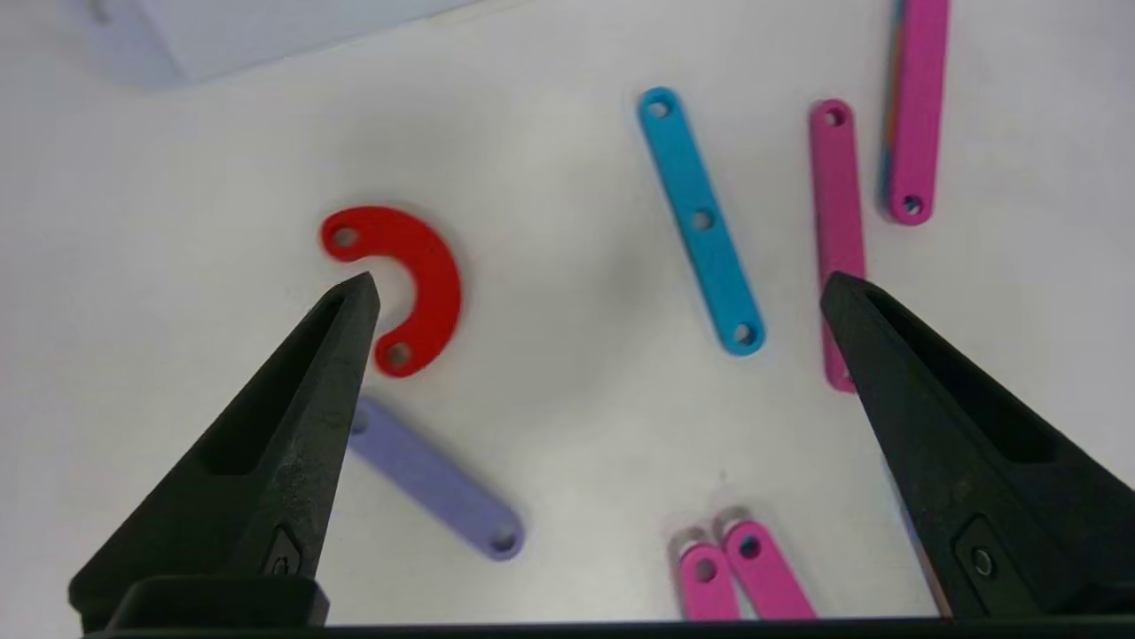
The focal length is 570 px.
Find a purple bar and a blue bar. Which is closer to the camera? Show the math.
Purple bar: pixel (434, 484), depth ≈ 21.6 cm
Blue bar: pixel (700, 217), depth ≈ 24.2 cm
Comparison: 21.6 < 24.2
Answer: purple bar
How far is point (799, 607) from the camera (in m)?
0.22
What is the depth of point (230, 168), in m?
0.23
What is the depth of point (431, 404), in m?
0.23
